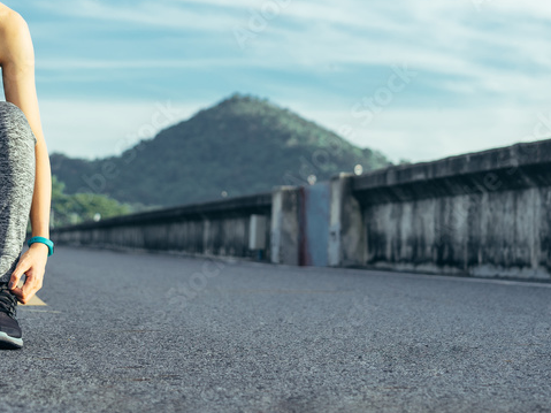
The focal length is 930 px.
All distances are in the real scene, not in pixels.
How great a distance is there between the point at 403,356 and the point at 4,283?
131 centimetres

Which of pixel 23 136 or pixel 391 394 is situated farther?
pixel 23 136

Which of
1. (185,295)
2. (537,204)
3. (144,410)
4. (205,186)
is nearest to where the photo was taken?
(144,410)

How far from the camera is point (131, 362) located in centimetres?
271

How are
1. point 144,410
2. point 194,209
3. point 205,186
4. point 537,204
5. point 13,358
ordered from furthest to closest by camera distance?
1. point 205,186
2. point 194,209
3. point 537,204
4. point 13,358
5. point 144,410

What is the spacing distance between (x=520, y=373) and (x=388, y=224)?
23.2 ft

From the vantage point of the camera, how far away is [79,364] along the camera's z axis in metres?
2.67

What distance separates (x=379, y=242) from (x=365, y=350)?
686cm

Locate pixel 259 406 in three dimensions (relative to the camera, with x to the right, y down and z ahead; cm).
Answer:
(-4, 45, 213)

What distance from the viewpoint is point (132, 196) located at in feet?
250

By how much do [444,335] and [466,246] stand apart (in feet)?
15.5

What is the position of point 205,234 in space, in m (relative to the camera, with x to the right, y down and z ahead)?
(-1.29, 0.50, 16.96)

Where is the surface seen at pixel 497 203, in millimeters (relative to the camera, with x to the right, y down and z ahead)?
(1815, -32, 7743)

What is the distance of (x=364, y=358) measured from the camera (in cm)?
292

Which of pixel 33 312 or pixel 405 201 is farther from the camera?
pixel 405 201

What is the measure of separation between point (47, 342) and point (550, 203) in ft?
15.9

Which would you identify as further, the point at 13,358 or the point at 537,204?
the point at 537,204

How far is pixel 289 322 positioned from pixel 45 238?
127 cm

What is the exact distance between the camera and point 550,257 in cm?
704

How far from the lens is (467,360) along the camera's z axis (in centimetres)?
290

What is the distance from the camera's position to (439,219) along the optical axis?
8.61 m

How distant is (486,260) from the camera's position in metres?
7.83

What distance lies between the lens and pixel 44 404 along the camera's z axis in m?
2.08
